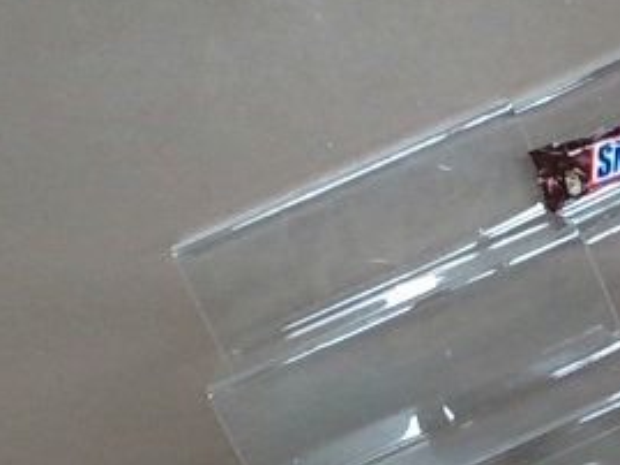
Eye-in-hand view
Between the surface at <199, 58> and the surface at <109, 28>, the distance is 5.5 cm.
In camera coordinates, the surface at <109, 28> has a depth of 58.9 cm.
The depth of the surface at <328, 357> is 58.3 cm.
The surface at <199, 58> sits 58.3 cm from the camera.
